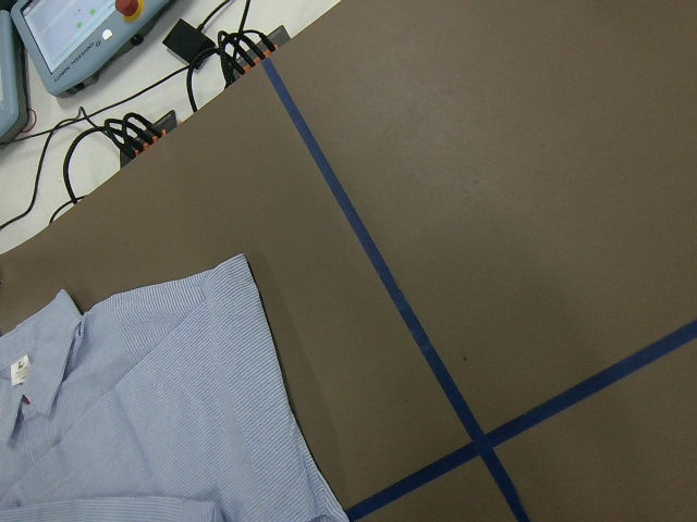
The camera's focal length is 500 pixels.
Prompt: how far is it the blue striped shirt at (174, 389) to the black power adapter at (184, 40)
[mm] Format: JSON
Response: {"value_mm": 469}

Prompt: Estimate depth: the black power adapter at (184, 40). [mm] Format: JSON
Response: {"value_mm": 670}

